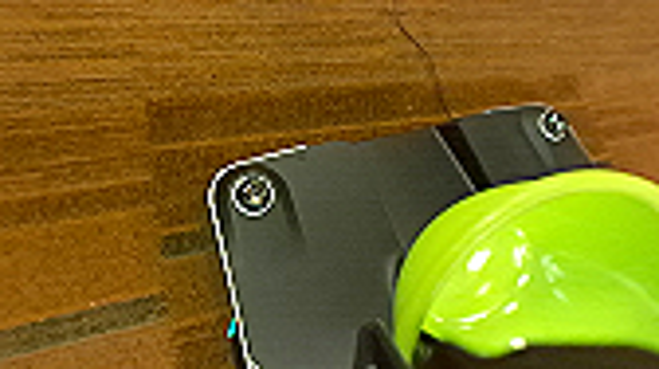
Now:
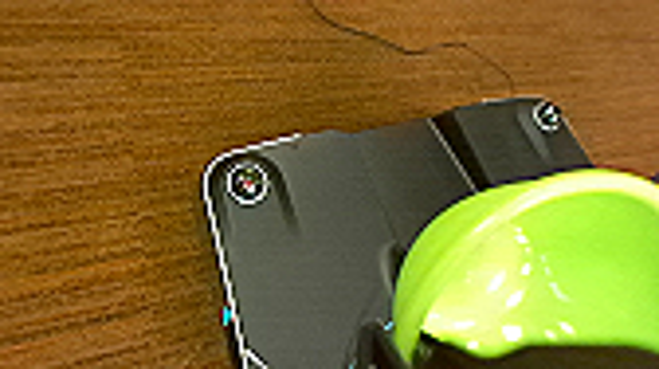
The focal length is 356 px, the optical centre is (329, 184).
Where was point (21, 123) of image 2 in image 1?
[24, 65]
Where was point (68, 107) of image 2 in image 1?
[68, 52]
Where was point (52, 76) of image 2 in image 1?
[54, 25]
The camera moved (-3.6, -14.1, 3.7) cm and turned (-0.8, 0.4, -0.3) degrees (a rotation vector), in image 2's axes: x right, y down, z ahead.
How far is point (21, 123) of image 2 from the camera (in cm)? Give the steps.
Match in image 1: (24, 65)
Lens distortion: small
With the camera's turn undone = (24, 65) rotated by (0.8, -0.4, 0.3) degrees = (19, 57)
Disparity in y = 57 - 123 = -66 px
Pixels from centre = 57 - 184 = -127 px
Depth = (focal length * move down - pixels from centre * move ahead) / disparity = (356 * (-14.1) - (-127) * 3.7) / (-66) = (-5019.6 - (-469.9)) / (-66) = -4549.7 / (-66) = 68.9 cm
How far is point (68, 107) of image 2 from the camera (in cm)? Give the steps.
Match in image 1: (68, 52)
Lens distortion: small
With the camera's turn undone = (68, 52) rotated by (0.8, -0.4, 0.3) degrees = (63, 44)
Disparity in y = 44 - 107 = -63 px
Pixels from centre = 44 - 184 = -140 px
Depth = (focal length * move down - pixels from centre * move ahead) / disparity = (356 * (-14.1) - (-140) * 3.7) / (-63) = (-5019.6 - (-518)) / (-63) = -4501.6 / (-63) = 71.5 cm
